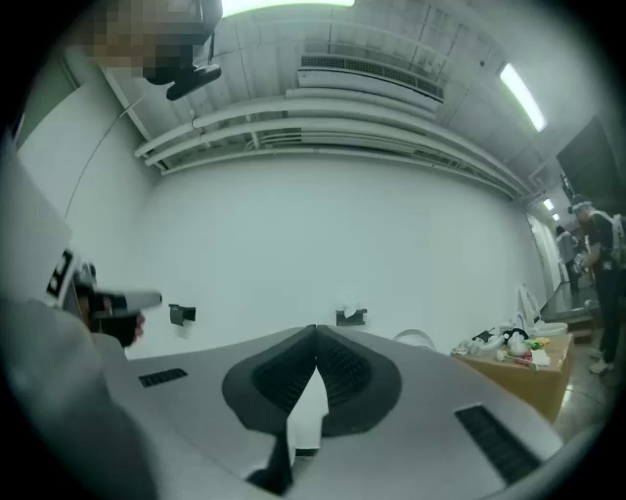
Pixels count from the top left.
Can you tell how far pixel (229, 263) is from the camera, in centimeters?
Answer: ~98.5 centimeters.
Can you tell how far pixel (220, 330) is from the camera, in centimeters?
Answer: ~83.2 centimeters.
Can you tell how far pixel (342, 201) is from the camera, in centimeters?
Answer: ~116.0 centimeters.
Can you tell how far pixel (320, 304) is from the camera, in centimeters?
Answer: ~88.4 centimeters.
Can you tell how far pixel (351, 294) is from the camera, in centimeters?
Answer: ~90.5 centimeters.
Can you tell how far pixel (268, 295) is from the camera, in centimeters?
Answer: ~90.6 centimeters.
